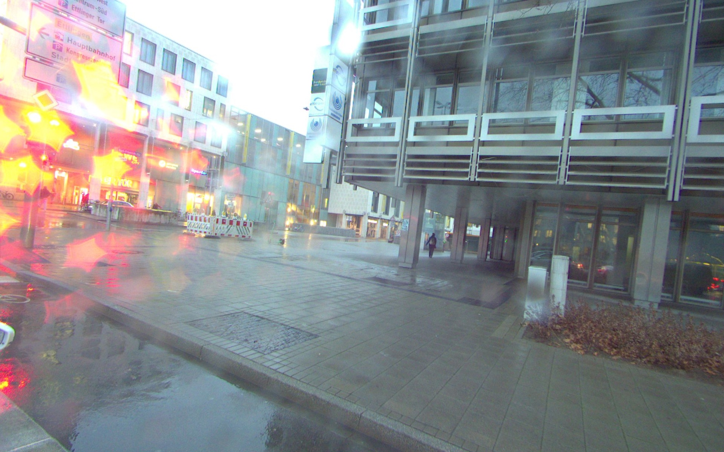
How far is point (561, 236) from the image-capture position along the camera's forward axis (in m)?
14.2

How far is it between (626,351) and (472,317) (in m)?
2.38

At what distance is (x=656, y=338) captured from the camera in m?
5.83

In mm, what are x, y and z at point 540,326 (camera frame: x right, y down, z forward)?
(2919, 1437, 6142)

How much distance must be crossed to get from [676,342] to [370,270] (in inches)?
324

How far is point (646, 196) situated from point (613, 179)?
3.63 ft

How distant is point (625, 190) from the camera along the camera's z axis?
10.7 m

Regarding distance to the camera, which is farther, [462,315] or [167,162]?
[167,162]

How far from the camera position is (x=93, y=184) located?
4025cm

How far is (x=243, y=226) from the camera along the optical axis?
20.3m

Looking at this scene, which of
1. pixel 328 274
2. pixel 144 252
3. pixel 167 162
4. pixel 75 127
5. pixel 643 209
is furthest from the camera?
pixel 167 162

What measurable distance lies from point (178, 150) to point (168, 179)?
411 centimetres

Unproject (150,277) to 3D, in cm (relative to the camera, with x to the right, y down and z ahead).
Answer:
(-422, 79, 737)

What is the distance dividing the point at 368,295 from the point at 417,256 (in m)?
6.75

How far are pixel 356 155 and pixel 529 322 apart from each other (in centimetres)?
960

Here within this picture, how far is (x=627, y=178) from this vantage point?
1066cm

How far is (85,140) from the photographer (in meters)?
41.9

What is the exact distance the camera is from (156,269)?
8431 millimetres

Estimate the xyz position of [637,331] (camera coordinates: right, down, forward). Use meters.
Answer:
(4.25, 1.43, 5.79)

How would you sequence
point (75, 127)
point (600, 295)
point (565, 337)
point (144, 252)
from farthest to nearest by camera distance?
point (75, 127)
point (600, 295)
point (144, 252)
point (565, 337)

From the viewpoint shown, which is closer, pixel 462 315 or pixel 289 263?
pixel 462 315

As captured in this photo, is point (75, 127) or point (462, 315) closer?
point (462, 315)

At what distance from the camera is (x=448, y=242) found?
5368 centimetres
